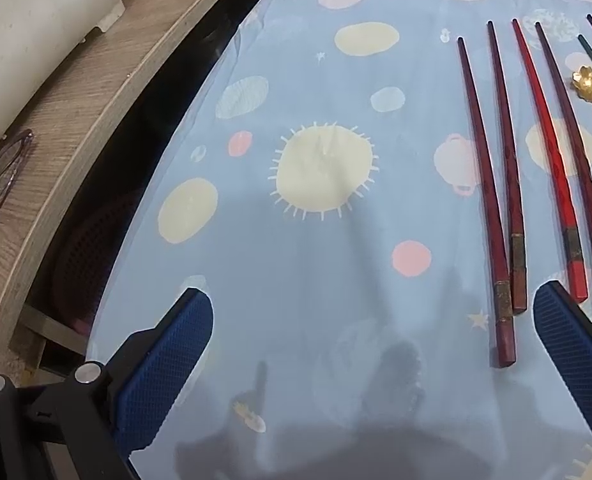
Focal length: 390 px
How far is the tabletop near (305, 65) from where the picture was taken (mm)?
Approx. 288 mm

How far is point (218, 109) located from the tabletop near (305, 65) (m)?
Approx. 0.077 m

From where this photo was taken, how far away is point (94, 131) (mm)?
Approx. 257 mm

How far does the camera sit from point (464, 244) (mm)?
Approx. 181 mm

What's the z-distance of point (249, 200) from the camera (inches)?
Approx. 9.3 in

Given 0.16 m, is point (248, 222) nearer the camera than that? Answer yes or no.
No

